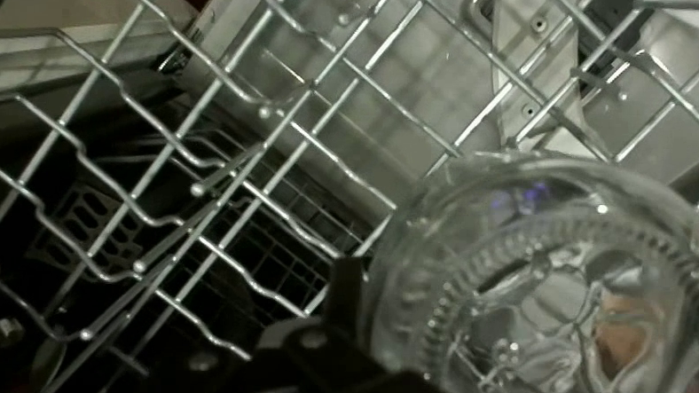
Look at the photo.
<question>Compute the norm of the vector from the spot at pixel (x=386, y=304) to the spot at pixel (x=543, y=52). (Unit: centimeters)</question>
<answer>22.2 centimeters.</answer>
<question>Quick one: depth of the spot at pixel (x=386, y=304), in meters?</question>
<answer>0.143 meters.</answer>
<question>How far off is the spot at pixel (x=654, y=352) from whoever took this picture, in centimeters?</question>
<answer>13.6 centimeters.</answer>
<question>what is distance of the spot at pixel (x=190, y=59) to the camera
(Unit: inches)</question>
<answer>30.2 inches.</answer>
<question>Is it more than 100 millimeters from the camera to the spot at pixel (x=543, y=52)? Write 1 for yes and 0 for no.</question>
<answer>1</answer>
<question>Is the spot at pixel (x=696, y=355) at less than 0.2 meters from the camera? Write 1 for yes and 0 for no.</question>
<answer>1</answer>
